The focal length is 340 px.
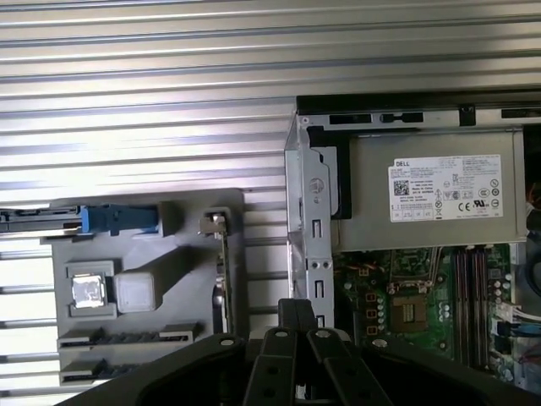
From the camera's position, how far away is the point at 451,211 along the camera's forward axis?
0.22 m

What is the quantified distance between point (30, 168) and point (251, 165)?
252 mm

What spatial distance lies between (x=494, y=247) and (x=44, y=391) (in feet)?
1.76

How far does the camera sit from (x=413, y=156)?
0.22 meters

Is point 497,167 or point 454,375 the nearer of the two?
point 454,375

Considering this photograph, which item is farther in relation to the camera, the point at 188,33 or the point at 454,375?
the point at 188,33

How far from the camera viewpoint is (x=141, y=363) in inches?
14.62

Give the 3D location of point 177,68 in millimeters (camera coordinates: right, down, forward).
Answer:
(-106, -156, 374)

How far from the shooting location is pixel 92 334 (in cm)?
35.8

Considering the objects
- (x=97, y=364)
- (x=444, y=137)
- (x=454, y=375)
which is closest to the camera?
(x=454, y=375)

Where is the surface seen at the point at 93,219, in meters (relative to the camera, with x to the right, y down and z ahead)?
(-0.116, 0.008, 0.217)

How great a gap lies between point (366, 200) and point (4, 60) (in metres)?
0.43

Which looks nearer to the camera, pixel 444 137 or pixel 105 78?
pixel 444 137

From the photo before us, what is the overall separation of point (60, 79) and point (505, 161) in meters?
0.44

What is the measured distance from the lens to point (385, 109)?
211 millimetres

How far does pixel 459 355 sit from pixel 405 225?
9.49 inches

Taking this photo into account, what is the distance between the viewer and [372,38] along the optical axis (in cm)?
37.1

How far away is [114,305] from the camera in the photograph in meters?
0.36

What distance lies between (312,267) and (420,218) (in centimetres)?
8.2

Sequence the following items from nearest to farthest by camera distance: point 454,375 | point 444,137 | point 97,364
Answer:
1. point 454,375
2. point 444,137
3. point 97,364

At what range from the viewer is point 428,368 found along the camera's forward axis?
0.09 m

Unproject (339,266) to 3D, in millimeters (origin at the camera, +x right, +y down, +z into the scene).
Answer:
(74, 65, 364)

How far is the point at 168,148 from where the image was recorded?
376mm
